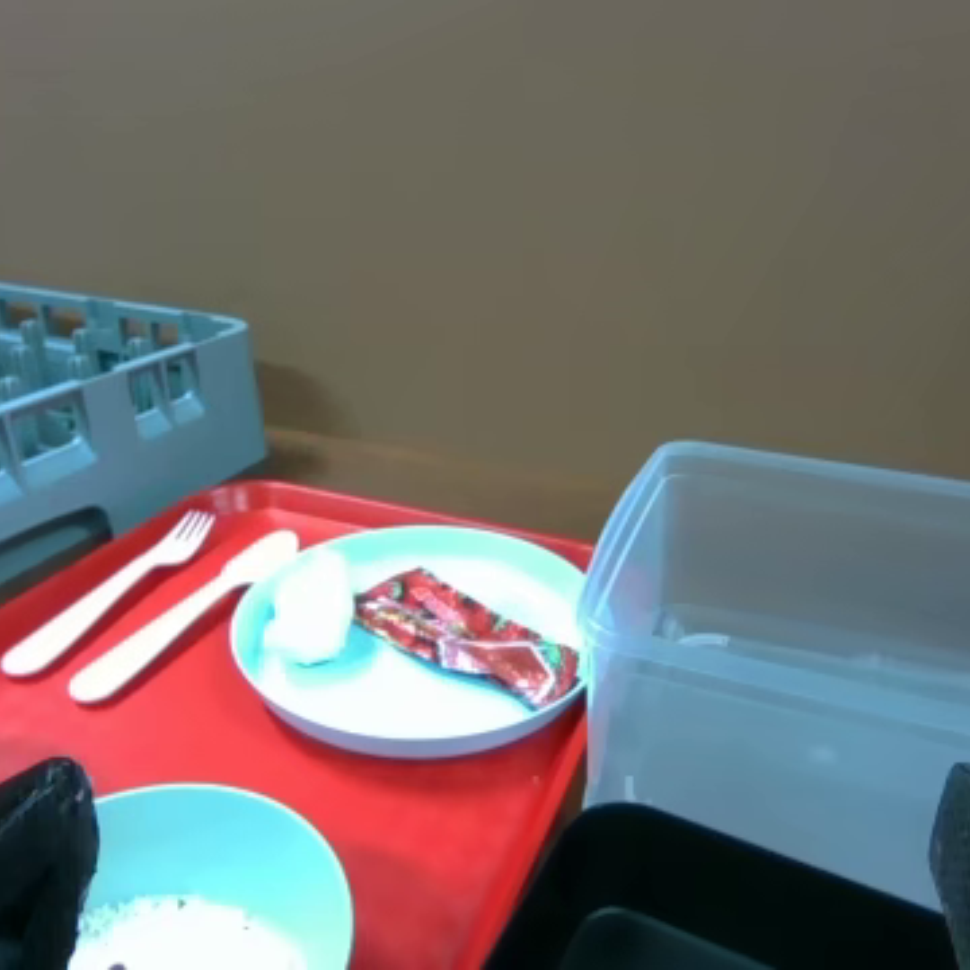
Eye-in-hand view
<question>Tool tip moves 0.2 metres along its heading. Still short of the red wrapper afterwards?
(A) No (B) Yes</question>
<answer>B</answer>
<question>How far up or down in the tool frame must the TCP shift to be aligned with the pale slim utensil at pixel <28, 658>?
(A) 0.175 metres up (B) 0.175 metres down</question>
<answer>B</answer>
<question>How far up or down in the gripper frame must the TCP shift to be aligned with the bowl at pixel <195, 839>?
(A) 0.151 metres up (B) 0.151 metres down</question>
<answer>B</answer>
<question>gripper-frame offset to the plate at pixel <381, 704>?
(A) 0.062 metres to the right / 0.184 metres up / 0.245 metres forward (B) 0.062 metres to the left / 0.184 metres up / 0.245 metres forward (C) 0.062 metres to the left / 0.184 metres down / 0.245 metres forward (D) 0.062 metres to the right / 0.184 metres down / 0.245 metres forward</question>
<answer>C</answer>
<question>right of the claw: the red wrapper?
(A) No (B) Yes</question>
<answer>A</answer>
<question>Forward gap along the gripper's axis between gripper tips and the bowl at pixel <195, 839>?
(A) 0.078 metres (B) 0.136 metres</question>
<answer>B</answer>
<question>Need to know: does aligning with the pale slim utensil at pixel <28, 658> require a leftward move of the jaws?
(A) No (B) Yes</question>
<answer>B</answer>
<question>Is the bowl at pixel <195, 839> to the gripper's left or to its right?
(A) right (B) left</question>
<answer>B</answer>
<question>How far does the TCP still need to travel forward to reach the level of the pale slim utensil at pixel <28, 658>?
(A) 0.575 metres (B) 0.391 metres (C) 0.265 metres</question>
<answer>C</answer>
